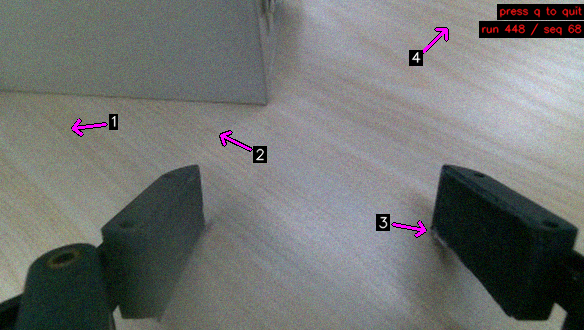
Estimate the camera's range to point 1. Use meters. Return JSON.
{"estimate_m": 0.123}

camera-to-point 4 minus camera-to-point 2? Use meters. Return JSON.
{"estimate_m": 0.030}

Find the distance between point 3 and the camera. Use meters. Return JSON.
{"estimate_m": 0.102}

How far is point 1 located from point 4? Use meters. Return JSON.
{"estimate_m": 0.180}

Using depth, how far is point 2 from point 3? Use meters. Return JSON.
{"estimate_m": 0.084}

